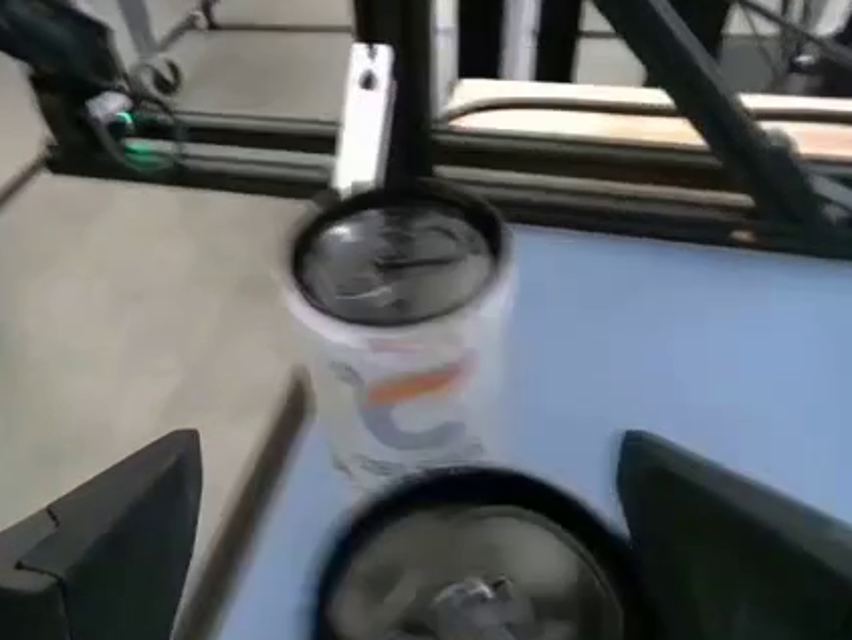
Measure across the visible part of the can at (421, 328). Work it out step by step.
Real size: about 5.2 cm
Edge pixels: (304, 352), (510, 310)
Apparent size = sqrt((510 - 304)^2 + (352 - 310)^2) = 210 px
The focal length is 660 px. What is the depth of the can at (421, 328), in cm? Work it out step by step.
Depth = focal length * real size / apparent size = 660 * 5.2 / 210 = 16.3 cm
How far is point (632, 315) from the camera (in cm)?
34.7
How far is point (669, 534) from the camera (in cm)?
9.1
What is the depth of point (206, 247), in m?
1.73
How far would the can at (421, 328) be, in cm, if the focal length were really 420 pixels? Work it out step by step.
Depth = focal length * real size / apparent size = 420 * 5.2 / 210 = 10.4 cm
